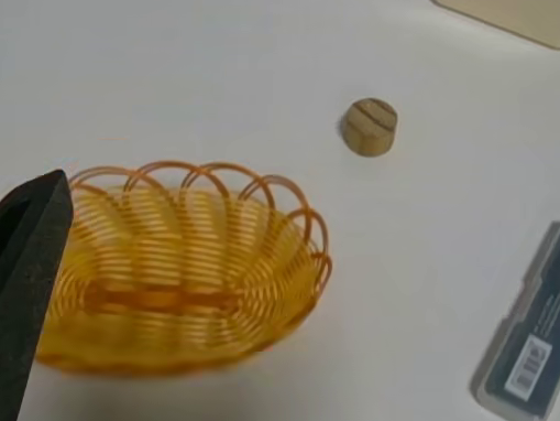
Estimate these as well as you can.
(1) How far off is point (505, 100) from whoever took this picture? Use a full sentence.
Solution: In this image, the depth of point (505, 100) is roughly 480 mm.
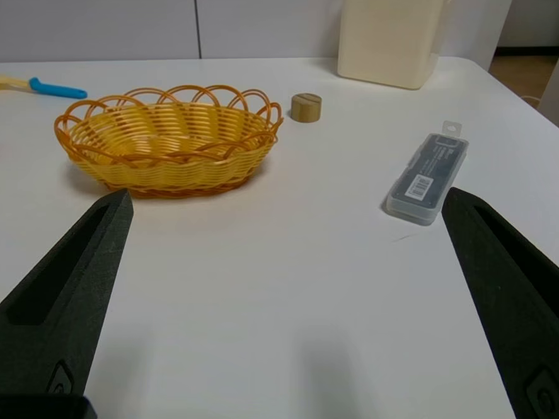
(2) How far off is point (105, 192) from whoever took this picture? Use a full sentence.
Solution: In this image, the depth of point (105, 192) is roughly 330 mm.
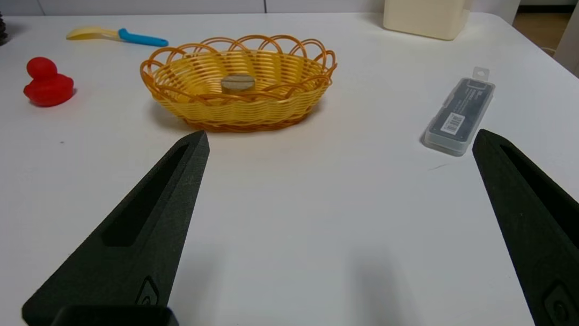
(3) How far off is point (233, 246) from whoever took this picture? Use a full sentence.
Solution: In this image, the depth of point (233, 246) is roughly 231 mm.
